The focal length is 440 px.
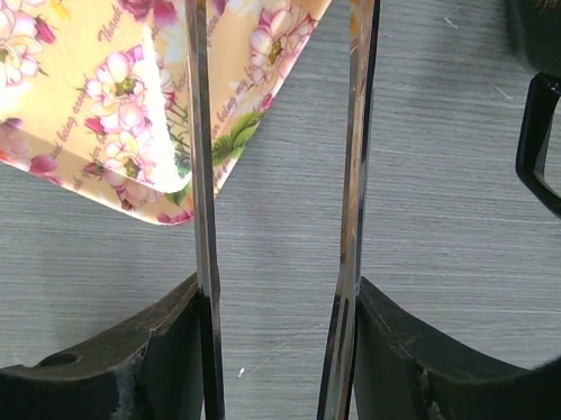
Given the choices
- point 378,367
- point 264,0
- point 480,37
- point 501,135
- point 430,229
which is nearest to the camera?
point 378,367

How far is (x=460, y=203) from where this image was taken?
0.25m

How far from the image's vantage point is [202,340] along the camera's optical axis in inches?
4.84

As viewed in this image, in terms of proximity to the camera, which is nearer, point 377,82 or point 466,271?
point 377,82

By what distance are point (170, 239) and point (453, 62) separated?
0.548ft

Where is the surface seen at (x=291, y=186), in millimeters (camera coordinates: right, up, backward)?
(6, 12, -230)

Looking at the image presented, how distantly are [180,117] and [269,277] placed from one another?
0.340 feet

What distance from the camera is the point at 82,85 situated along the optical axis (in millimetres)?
191

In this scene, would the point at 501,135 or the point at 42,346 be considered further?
the point at 42,346

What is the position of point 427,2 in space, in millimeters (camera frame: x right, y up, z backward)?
(66, 92, -198)

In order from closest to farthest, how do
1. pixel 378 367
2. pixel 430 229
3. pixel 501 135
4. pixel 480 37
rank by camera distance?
pixel 378 367
pixel 480 37
pixel 501 135
pixel 430 229

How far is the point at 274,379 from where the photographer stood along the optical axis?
291mm

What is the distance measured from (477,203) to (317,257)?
9.7 cm

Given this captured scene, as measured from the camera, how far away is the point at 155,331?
9.1 cm

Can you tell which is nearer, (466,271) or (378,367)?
(378,367)

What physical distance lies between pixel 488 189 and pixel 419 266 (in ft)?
0.20

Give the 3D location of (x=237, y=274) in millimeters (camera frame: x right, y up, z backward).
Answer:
(-24, -37, -250)

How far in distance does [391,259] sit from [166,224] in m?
0.13

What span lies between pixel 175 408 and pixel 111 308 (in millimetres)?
171

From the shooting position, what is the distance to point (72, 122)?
19.8cm

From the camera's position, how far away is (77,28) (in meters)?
0.18

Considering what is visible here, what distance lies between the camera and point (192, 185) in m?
0.21

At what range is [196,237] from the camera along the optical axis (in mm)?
220
